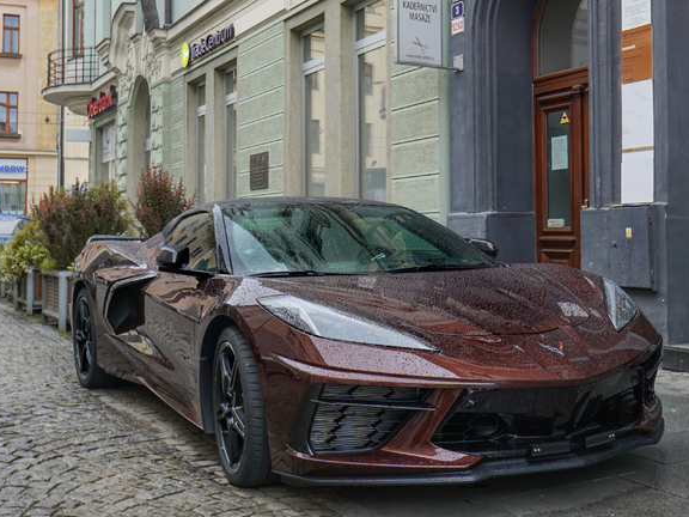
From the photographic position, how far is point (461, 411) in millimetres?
2787

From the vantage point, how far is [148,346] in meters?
4.48

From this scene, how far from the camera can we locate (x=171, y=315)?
4091 mm

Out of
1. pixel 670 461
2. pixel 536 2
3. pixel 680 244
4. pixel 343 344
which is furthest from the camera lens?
pixel 536 2

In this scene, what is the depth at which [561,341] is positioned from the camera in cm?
301

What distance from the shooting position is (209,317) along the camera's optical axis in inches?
140

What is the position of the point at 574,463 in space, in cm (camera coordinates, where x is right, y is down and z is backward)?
(82, 73, -287)

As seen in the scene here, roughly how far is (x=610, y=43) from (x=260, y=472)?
4.88 meters

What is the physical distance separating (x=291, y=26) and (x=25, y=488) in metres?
9.51

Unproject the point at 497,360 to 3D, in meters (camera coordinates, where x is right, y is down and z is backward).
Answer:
(0.54, 0.36, -2.84)

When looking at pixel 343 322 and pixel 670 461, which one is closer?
pixel 343 322

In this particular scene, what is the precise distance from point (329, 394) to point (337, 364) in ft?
0.37

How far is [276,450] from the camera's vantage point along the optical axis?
3055 millimetres

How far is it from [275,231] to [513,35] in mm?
5255

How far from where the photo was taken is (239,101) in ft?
44.6

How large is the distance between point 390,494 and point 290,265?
1.12 m

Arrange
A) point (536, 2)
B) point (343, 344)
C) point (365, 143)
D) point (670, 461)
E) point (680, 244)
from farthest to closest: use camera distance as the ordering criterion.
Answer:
point (365, 143) → point (536, 2) → point (680, 244) → point (670, 461) → point (343, 344)

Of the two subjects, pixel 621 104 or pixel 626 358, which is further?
pixel 621 104

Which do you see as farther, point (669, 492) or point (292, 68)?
point (292, 68)

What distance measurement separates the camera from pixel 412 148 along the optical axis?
9.14 meters

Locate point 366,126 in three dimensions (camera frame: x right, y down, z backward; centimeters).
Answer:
(29, -174, -1064)

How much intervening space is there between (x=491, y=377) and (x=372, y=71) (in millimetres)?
8153

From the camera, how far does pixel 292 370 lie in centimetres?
293
